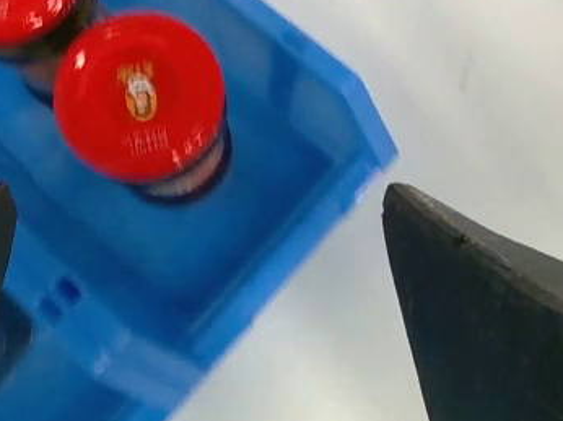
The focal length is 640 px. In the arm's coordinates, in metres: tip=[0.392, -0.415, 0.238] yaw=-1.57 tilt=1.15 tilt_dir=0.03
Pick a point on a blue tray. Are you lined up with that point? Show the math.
Blue tray: pixel (313, 62)
Spot straight below the gripper: (227, 257)
Offset right in the image ~ 0.040 m
Offset up in the image ~ 0.073 m
Image right, in the arm's axes = (cos(yaw), sin(yaw)) = (cos(-1.57), sin(-1.57)) = (0.001, -1.000)
Image up, in the arm's axes = (-sin(yaw), cos(yaw)) = (1.000, 0.001)
Move = offset right * image right + offset up * image up = 0.040 * (0.001, -1.000) + 0.073 * (1.000, 0.001) = (0.073, -0.040) m
New position = tip + move = (0.392, -0.415) + (0.073, -0.040) = (0.465, -0.455) m
Distance to move = sqrt(0.073**2 + (-0.040)**2) = 0.083 m
Lined up (within 0.02 m)? 0.083 >= 0.02, so no
